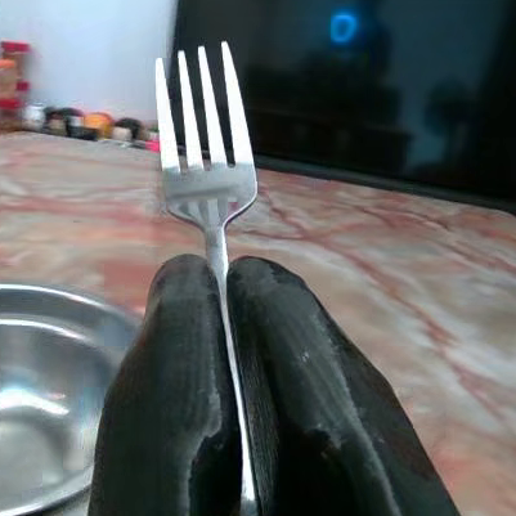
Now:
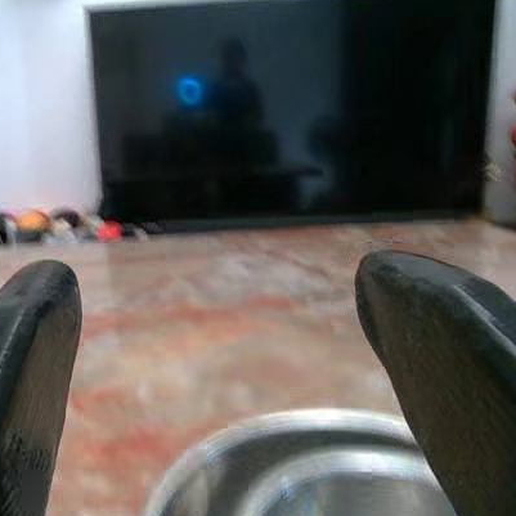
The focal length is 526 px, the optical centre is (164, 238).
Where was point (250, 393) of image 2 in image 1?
[99, 281]
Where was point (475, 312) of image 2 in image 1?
on the gripper
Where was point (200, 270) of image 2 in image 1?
hidden
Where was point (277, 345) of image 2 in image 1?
[167, 256]
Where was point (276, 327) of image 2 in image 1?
[183, 243]
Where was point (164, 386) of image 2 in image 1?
[37, 258]
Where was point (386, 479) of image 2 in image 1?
[61, 340]
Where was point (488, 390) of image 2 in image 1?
on the gripper
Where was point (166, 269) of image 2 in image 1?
[147, 179]
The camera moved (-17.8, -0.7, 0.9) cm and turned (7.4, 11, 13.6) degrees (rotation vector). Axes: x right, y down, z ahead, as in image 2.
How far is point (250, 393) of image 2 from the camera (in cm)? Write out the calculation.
Match in image 1: (99, 281)
Lens distortion: small
Corrected for the turn = (99, 281) rotated by (-7.4, -11, -13.6) degrees = (12, 381)
Parallax in x = 12 − 250 = -238 px
Pixels from centre = 12 − 164 = -152 px
Depth = (focal length × move right − pixels from centre × move ahead) ÷ parallax = (526 × (-17.8) − (-152) × 0.9) ÷ (-238) = (-9362.8 − (-136.8)) ÷ (-238) = -9226 ÷ (-238) = 38.8 cm
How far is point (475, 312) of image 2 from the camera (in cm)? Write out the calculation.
Match in image 1: it moves with the camera, so can't triangulate
Depth by eye ≈ 7.0 cm
